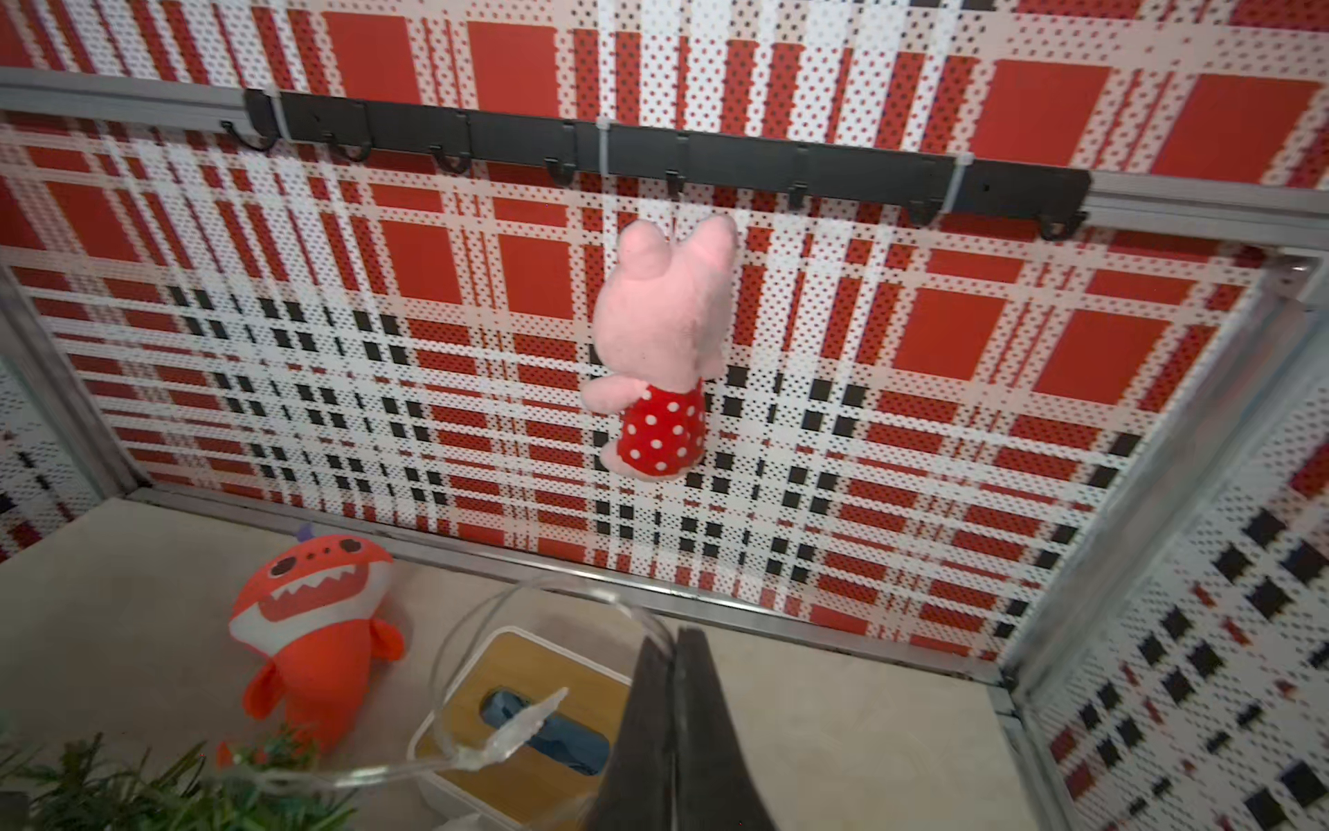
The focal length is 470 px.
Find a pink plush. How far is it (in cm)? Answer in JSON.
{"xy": [662, 307], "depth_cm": 32.0}
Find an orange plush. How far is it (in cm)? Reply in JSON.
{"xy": [306, 607], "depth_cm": 42.3}
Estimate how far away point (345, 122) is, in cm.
35.0
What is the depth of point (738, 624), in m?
0.556
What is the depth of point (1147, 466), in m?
0.393
